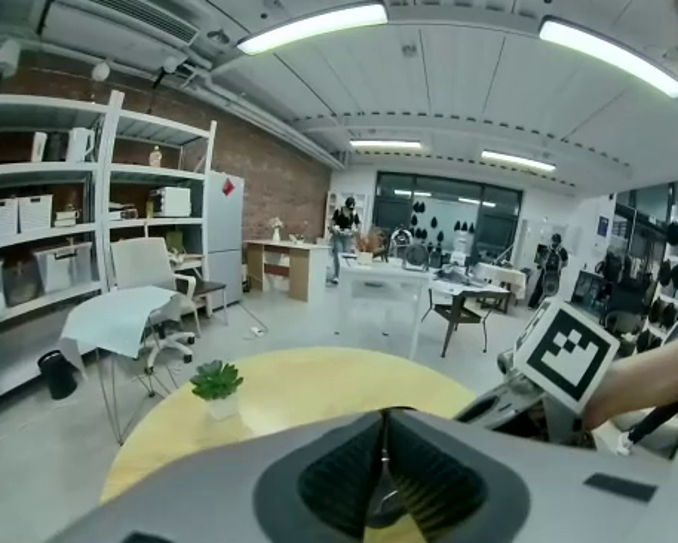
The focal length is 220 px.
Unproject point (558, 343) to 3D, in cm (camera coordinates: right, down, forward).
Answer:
(15.1, 4.6, 10.3)

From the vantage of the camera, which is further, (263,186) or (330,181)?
(330,181)

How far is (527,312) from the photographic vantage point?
3.07 metres

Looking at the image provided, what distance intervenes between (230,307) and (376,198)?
3731 mm

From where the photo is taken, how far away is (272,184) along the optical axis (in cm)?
377.9

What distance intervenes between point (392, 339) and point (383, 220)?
3.38 meters

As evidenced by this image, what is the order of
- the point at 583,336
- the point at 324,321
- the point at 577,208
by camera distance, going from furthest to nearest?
1. the point at 577,208
2. the point at 324,321
3. the point at 583,336

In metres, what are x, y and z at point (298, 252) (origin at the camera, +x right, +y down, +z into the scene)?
(-0.527, -0.246, 2.985)

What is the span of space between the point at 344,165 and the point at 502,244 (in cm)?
389.5

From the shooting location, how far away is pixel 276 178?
3.84m

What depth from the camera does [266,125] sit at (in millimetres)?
3098

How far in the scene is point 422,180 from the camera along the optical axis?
14.593ft

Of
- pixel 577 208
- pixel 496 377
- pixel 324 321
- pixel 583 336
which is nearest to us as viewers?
pixel 583 336

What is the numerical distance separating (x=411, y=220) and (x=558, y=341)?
4.87 metres

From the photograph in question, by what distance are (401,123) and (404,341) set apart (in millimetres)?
3130

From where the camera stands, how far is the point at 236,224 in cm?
260.0

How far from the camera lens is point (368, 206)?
4.94 m

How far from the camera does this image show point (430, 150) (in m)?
4.08

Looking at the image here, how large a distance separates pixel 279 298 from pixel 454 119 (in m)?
3.58

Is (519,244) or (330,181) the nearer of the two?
(519,244)

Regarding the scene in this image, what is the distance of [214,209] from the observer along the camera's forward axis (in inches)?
89.81

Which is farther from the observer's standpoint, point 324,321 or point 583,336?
point 324,321

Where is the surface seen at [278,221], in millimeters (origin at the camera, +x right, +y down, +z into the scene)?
(-891, -729, 3298)
